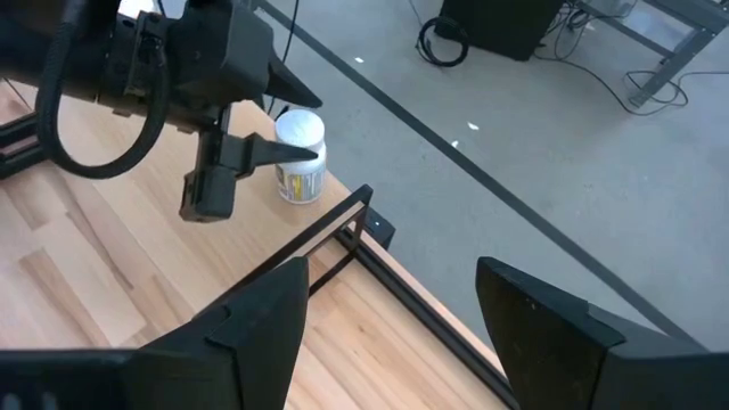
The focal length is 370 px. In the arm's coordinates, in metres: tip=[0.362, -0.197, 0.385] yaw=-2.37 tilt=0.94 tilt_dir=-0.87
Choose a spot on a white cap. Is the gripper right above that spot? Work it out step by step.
White cap: pixel (299, 125)
Where the gripper would land: (336, 403)
Offset right in the picture ≈ -0.054 m
Offset up in the picture ≈ 0.194 m
Picture right, in the arm's axes = (cos(yaw), sin(yaw)) = (cos(-2.37), sin(-2.37)) = (-0.717, -0.697)
Picture up, in the arm's axes = (-sin(yaw), cos(yaw)) = (0.697, -0.717)
Move = offset right · picture right + offset up · picture up = -0.054 · (-0.717, -0.697) + 0.194 · (0.697, -0.717) = (0.174, -0.101) m
Goal = tip + move = (0.362, -0.197) + (0.174, -0.101) = (0.536, -0.298) m
Length of the move = √(0.174² + (-0.101)²) = 0.201 m
Lined up (within 0.02 m)? 0.201 ≥ 0.02, so no
